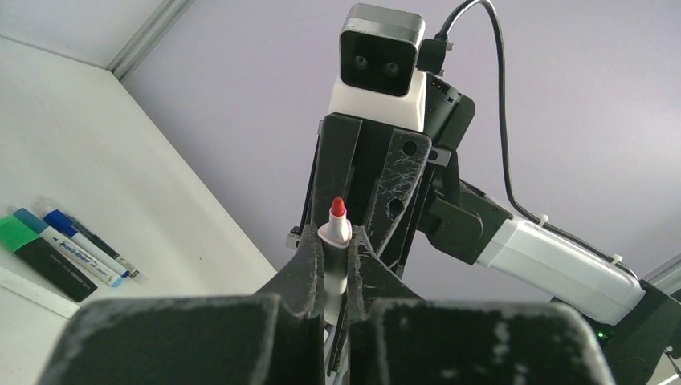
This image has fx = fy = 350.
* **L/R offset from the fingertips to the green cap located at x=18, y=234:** 305 mm to the left
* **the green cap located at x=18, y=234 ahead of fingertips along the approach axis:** 96 mm
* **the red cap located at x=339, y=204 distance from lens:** 118 mm
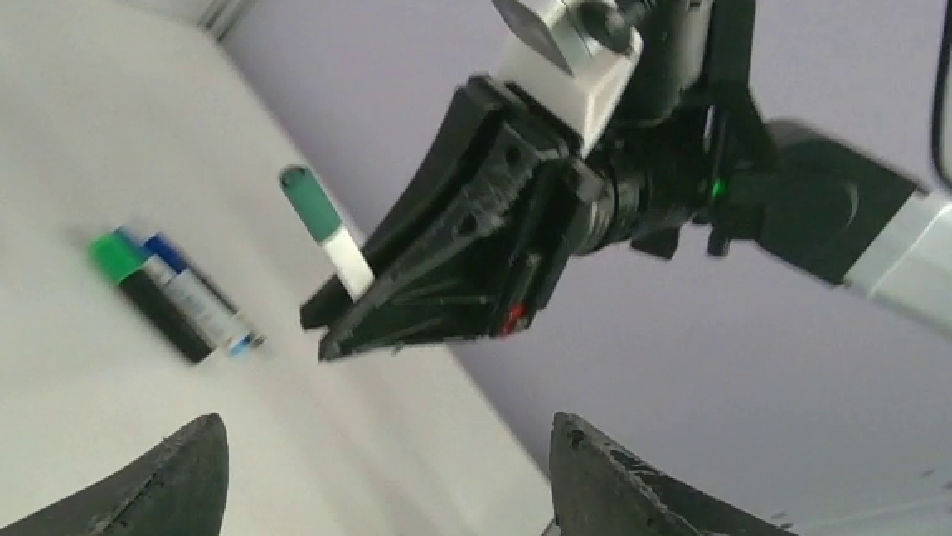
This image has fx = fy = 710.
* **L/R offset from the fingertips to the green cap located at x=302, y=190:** 31 mm to the left
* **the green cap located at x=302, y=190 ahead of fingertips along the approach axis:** 120 mm
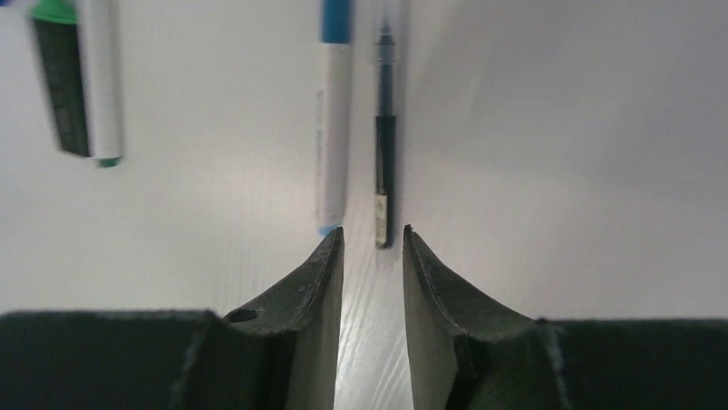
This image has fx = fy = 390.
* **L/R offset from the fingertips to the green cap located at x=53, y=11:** 157 mm to the left
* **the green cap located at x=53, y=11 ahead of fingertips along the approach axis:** 107 mm
